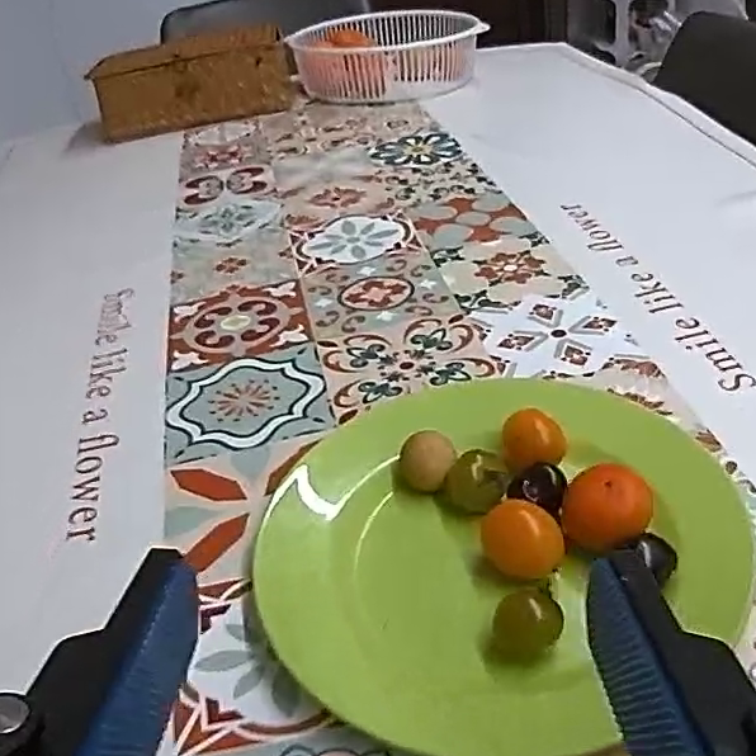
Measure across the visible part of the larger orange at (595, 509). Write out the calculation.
True size ≈ 4.3 cm
Edges: (559, 522), (653, 490)
Apparent size = √((653 - 559)² + (522 - 490)²) = 99 px
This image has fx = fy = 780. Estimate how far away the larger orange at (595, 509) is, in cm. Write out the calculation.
Distance = focal length × true size / apparent size = 780 × 4.3 / 99 = 33.9 cm
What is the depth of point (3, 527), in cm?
38.6
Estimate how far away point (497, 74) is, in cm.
101.2
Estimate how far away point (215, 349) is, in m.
0.510
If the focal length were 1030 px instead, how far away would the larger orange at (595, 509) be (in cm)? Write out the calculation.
Distance = focal length × true size / apparent size = 1030 × 4.3 / 99 = 44.7 cm
